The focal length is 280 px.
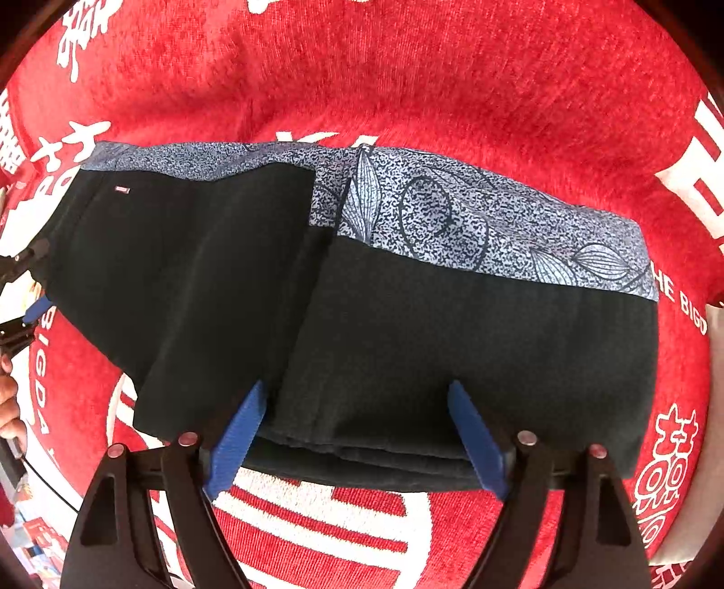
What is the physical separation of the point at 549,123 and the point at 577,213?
0.092 m

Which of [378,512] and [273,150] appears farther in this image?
[273,150]

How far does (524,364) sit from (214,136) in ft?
1.041

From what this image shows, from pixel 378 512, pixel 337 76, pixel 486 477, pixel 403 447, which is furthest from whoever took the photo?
pixel 337 76

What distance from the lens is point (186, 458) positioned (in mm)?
60

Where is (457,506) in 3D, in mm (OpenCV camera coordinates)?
(56, 107, 117)

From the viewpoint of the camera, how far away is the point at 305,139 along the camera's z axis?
0.199 metres

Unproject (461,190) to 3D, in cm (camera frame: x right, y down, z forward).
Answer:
(5.0, -5.6, 11.7)

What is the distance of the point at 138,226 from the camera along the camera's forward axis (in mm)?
167

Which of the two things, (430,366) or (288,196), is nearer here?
(430,366)

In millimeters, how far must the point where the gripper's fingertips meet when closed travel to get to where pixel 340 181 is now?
102

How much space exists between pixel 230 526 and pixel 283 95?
1.078 ft

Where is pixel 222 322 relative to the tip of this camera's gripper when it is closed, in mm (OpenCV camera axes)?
(-68, -30, 0)

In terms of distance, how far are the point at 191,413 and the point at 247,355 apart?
0.046 meters

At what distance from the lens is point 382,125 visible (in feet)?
0.628

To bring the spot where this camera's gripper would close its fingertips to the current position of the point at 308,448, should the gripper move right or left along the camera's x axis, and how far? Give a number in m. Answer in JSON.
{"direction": "left", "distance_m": 0.021}

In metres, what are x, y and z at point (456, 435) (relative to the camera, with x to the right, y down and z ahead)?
(0.039, 0.049, 0.095)

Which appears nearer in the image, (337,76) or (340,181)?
(340,181)

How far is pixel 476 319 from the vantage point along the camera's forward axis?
0.345ft

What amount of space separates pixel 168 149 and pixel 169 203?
0.193 feet

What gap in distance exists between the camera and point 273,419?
0.102 meters

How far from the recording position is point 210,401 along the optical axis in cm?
11.9

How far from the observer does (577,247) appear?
0.340 feet

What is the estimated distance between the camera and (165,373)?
0.126 metres

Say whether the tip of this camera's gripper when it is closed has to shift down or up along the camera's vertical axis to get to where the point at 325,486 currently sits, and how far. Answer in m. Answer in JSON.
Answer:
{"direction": "down", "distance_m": 0.056}

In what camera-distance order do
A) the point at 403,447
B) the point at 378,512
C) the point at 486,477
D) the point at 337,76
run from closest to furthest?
the point at 486,477, the point at 403,447, the point at 378,512, the point at 337,76

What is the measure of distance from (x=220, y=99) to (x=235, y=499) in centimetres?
32.8
